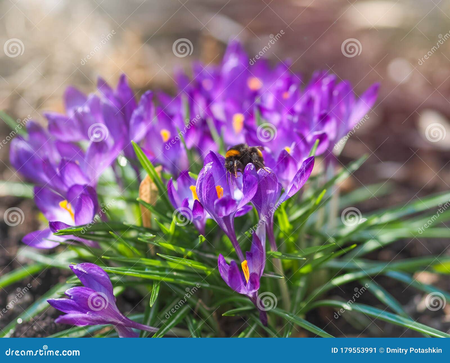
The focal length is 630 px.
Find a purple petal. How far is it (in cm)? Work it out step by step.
Location: (141, 117)
Endpoints: (134, 141), (150, 91)
Span in the image = sqrt((150 - 134)**2 + (141 - 91)**2) = 52 px
Actual span ~ 3.3 cm
Distance = focal length * actual span / span in the image = 630 * 3.3 / 52 = 40.0 cm
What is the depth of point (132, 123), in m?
0.388
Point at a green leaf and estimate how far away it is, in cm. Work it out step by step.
Location: (301, 323)
Endpoints: (272, 309), (333, 337)
Span in the image = sqrt((333 - 272)**2 + (337 - 309)**2) = 67 px
Actual span ~ 3.9 cm
Distance = focal length * actual span / span in the image = 630 * 3.9 / 67 = 36.7 cm
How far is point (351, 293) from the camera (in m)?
0.452
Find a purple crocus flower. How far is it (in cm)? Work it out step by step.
Location: (225, 194)
Endpoints: (215, 153), (241, 260)
Span in the image = sqrt((241 - 215)**2 + (260 - 153)**2) = 110 px
Actual span ~ 5.7 cm
Distance = focal length * actual span / span in the image = 630 * 5.7 / 110 = 32.6 cm
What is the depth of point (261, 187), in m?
0.327
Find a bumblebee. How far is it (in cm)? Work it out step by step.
Location: (243, 159)
Endpoints: (225, 165), (262, 152)
Span in the image = sqrt((262 - 225)**2 + (165 - 152)**2) = 39 px
Actual span ~ 2.1 cm
Distance = focal length * actual span / span in the image = 630 * 2.1 / 39 = 33.9 cm
